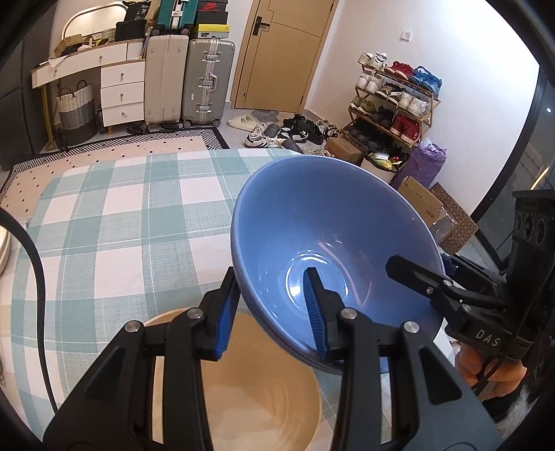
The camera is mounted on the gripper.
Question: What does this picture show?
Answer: It shows a blue bowl held by a black gripper above a checked cloth, next to a beige round bowl, with a shoe rack, suitcases and a door behind.

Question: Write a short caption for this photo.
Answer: A black gripper reaches over a checked surface in a room with shoes and luggage in the background.

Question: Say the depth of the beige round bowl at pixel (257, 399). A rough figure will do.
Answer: 19cm

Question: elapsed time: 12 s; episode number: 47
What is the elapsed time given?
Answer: The elapsed time is 12 s.

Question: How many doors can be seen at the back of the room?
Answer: One door

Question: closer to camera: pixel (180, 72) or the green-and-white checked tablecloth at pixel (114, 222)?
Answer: The green-and-white checked tablecloth at pixel (114, 222)

